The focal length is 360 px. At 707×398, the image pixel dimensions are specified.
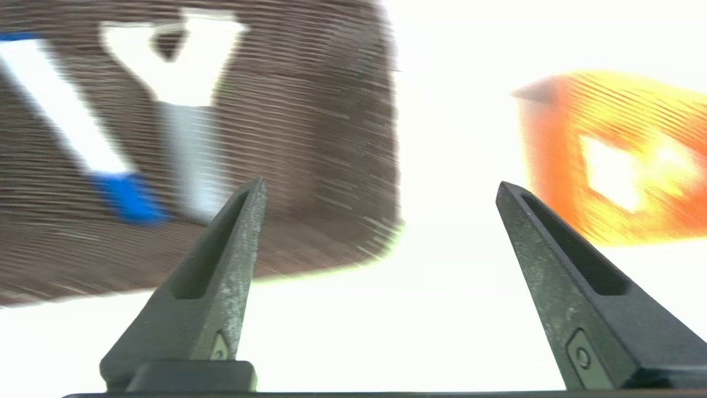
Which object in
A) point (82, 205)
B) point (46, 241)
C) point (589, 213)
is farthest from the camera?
point (589, 213)

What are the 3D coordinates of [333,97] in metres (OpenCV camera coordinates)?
(-0.017, -0.092, 0.314)

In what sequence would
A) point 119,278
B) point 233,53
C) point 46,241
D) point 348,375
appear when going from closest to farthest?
point 119,278 → point 46,241 → point 233,53 → point 348,375

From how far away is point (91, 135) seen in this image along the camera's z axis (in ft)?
0.835

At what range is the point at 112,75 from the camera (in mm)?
267

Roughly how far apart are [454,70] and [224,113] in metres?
0.249

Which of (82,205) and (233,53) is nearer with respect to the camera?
(82,205)

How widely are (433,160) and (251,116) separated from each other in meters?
0.193

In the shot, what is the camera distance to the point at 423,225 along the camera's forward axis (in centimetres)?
36.1

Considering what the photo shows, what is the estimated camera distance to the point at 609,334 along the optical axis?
0.227 feet

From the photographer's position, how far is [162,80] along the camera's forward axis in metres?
0.270

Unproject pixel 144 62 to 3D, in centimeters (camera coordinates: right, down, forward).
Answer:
(-15.6, -10.4, 26.4)

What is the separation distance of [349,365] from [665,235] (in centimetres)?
43.8

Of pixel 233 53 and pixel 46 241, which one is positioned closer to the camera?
pixel 46 241

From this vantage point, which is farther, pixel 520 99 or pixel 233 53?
pixel 520 99

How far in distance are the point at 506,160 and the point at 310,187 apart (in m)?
0.249

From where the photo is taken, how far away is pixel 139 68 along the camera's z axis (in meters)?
0.267

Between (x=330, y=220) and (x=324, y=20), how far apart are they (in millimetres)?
152

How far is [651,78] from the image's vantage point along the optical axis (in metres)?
0.430

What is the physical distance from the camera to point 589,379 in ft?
0.249

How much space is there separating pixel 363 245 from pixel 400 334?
133 mm

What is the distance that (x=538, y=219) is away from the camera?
0.103 m

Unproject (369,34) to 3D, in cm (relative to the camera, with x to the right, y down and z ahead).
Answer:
(1.2, -12.1, 25.8)
